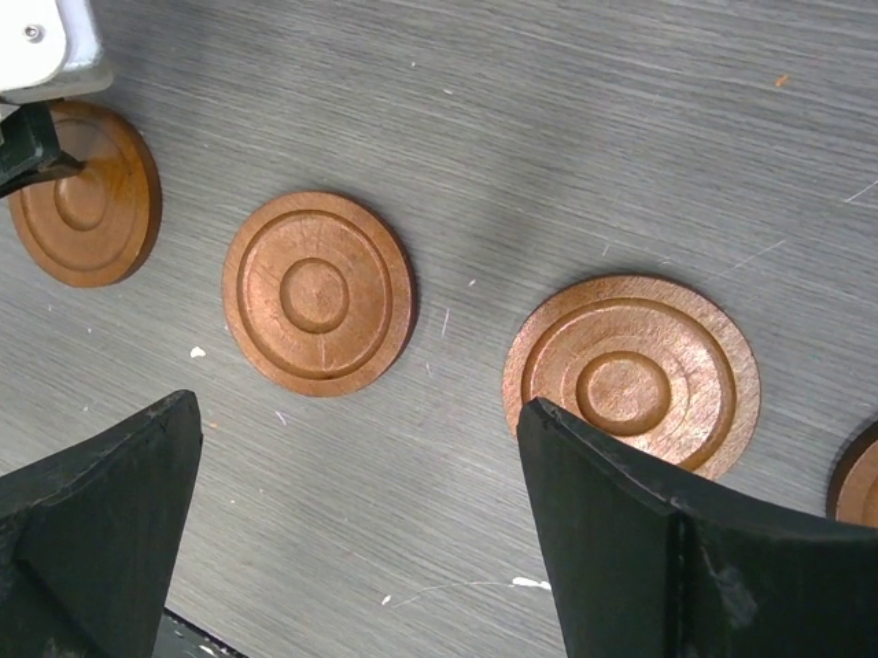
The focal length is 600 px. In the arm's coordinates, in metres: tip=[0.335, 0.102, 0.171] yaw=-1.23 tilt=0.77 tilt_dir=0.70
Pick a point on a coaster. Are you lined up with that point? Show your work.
Coaster: at (318, 274)
Where the gripper would land if it went straight down: (466, 322)
Offset right in the picture: about -0.078 m
Offset up in the picture: about 0.023 m
Picture right, in the arm's axes = (cos(yaw), sin(yaw)) = (cos(-1.23), sin(-1.23)) = (0.334, -0.942)
Picture up, in the arm's axes = (-sin(yaw), cos(yaw)) = (0.942, 0.334)
Move = offset right * picture right + offset up * picture up = -0.078 * (0.334, -0.942) + 0.023 * (0.942, 0.334) = (-0.004, 0.081) m
Goal = tip + move = (0.335, 0.102) + (-0.004, 0.081) = (0.331, 0.183) m
Distance to move = sqrt((-0.004)^2 + 0.081^2) = 0.081 m
Lined up (within 0.02 m)? 0.081 >= 0.02, so no
